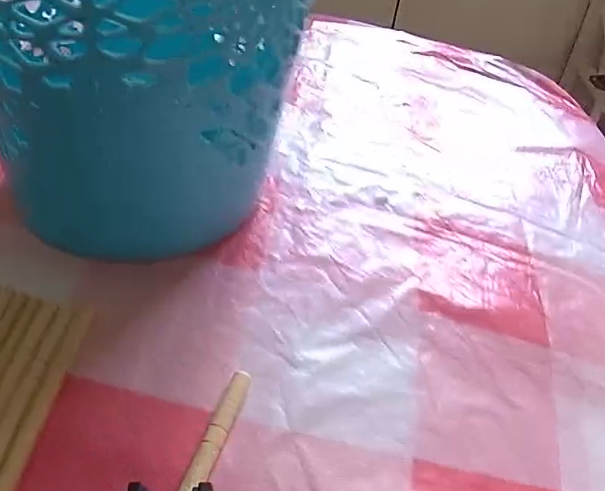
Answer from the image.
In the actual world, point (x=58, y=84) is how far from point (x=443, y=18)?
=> about 106.1 cm
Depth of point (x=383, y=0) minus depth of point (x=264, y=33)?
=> about 88.8 cm
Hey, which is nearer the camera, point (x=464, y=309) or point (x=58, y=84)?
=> point (x=58, y=84)
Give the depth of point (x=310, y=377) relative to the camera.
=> about 15.1 cm
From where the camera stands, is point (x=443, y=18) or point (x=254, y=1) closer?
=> point (x=254, y=1)
